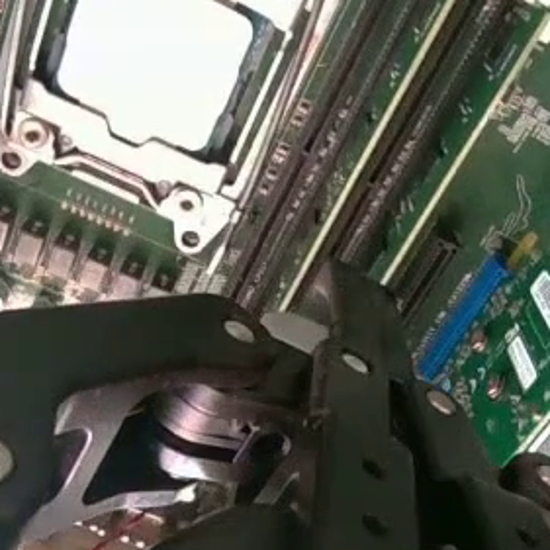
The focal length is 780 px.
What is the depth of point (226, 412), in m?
0.12
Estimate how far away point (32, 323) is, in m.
0.10
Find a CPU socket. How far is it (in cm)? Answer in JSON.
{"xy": [171, 18], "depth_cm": 19.6}
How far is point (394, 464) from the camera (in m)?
0.10
